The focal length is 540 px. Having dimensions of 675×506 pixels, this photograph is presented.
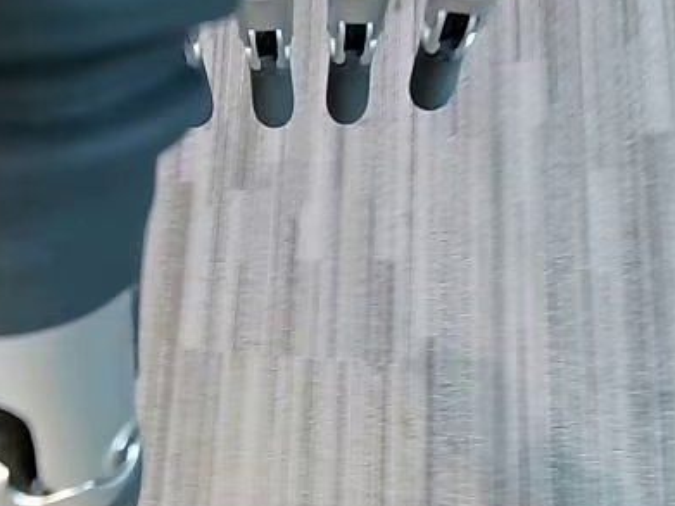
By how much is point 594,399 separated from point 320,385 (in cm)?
27.0

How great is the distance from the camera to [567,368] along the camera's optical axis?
59.5 cm

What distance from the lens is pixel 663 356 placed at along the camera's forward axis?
0.577 meters

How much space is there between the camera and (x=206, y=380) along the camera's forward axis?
0.681m

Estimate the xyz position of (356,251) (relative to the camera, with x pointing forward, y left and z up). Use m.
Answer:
(0.659, -0.022, 0.002)

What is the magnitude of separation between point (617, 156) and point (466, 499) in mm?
382

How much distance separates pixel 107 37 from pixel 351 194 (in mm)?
633

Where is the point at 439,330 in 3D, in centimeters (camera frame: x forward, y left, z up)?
(62.7, -10.8, -8.4)

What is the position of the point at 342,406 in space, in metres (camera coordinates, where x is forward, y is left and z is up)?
(0.637, -0.004, -0.174)

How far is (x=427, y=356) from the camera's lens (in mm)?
625

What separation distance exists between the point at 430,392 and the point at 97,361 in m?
0.591

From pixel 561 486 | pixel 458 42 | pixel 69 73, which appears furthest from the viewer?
pixel 561 486

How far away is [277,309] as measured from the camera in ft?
2.205

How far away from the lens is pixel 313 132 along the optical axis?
27.47 inches

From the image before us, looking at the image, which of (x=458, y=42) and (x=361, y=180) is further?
(x=361, y=180)

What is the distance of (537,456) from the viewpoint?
0.590 metres

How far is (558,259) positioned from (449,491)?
0.263m

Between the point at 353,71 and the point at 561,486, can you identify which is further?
the point at 561,486

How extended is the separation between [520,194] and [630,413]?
0.232m

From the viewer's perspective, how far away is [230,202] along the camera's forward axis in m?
0.712

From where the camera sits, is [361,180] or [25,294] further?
[361,180]

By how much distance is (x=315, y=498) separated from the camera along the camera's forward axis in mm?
629

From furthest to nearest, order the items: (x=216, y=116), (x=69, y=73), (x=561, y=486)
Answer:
(x=216, y=116) > (x=561, y=486) > (x=69, y=73)
